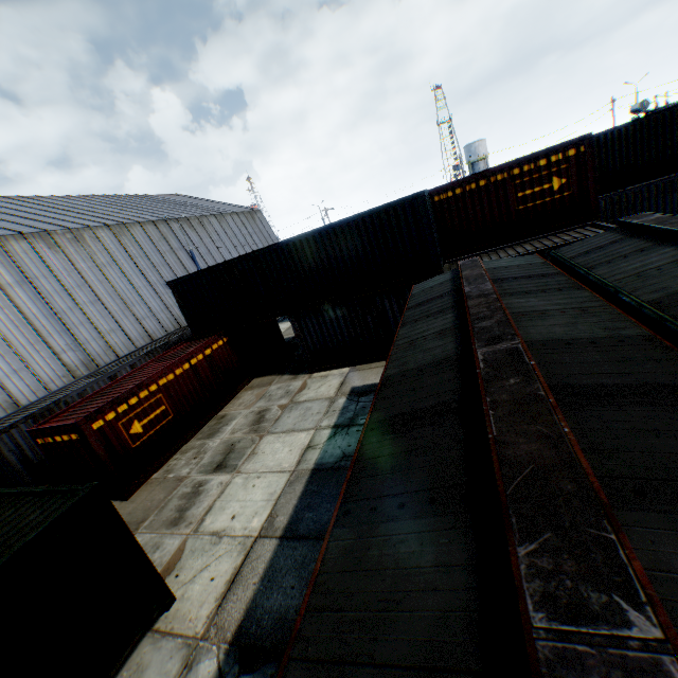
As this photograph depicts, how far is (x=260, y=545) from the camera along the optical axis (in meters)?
7.44

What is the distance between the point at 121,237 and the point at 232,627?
91.8ft

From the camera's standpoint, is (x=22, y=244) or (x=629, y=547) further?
(x=22, y=244)

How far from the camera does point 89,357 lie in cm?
2067

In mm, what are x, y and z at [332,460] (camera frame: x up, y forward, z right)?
(-3354, 9375, -190)

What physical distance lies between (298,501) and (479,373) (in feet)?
21.2

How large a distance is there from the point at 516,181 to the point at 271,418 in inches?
510

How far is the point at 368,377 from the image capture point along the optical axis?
13.5m

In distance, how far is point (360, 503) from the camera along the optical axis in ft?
9.45

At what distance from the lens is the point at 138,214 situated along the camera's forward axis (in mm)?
30672

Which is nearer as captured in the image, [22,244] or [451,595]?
[451,595]

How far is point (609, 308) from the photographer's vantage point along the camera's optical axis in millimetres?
4730

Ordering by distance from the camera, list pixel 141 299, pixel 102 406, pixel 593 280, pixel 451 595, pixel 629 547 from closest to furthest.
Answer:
pixel 629 547
pixel 451 595
pixel 593 280
pixel 102 406
pixel 141 299

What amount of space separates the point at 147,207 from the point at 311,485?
3681 centimetres

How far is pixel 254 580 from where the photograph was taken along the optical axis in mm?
6676

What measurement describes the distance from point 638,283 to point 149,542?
11676mm

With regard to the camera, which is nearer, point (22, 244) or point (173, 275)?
point (22, 244)

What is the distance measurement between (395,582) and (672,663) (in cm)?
127

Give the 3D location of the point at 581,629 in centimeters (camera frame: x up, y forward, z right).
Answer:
(-123, 143, 102)

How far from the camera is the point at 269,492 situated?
29.5ft

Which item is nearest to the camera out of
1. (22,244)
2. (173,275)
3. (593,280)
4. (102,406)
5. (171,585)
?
(593,280)

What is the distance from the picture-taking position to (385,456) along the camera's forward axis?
10.9ft

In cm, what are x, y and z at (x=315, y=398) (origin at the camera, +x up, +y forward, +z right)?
(-234, 1328, -93)
